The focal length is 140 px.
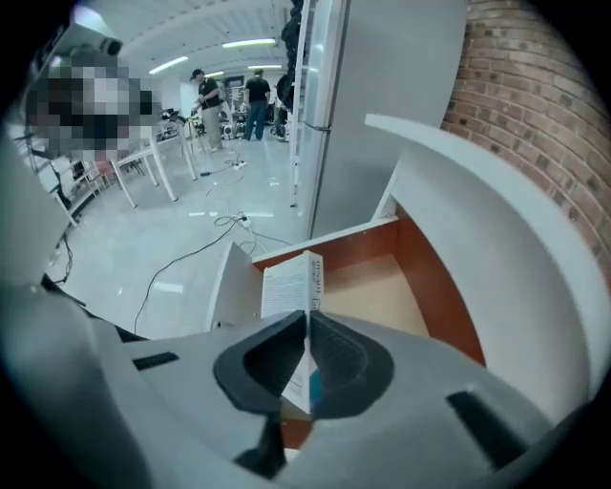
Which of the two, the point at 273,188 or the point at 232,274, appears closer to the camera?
the point at 232,274

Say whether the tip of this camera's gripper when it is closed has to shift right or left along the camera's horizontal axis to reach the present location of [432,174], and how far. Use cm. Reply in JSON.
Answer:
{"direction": "right", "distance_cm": 13.5}

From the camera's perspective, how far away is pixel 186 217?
1.046 metres

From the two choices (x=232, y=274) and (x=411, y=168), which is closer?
(x=411, y=168)

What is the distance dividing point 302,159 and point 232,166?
1693mm

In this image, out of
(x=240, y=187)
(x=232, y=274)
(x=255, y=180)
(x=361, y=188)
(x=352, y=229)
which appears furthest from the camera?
(x=255, y=180)

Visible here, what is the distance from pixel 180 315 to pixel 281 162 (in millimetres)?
2205

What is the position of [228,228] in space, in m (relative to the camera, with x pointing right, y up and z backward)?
(-0.604, 0.096, -1.016)

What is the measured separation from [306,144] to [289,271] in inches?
24.31

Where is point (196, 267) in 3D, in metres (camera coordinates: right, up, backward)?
(-0.697, -0.166, -0.760)

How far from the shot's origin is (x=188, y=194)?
1292 millimetres

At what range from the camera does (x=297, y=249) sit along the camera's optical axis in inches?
9.90

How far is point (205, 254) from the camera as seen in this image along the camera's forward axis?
2.741 ft

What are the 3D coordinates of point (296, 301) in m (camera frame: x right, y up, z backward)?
(-0.010, -0.053, -0.121)

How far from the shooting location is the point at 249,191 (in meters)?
1.398

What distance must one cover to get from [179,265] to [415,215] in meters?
1.143

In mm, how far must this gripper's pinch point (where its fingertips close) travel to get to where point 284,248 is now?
164

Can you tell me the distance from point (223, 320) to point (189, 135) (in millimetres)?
5129

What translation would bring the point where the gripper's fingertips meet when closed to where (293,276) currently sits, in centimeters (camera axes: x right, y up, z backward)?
(-0.6, 2.1, -2.3)

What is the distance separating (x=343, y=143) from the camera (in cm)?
46.2

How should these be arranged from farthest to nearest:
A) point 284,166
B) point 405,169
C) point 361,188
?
point 284,166, point 361,188, point 405,169

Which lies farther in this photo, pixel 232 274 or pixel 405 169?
pixel 232 274

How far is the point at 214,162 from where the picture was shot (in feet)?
6.451

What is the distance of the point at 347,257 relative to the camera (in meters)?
0.277

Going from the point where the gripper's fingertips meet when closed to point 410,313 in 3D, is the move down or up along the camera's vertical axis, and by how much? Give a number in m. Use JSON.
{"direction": "down", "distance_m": 0.075}

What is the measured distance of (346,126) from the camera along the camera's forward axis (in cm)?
41.5

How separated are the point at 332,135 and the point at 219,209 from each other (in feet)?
3.745
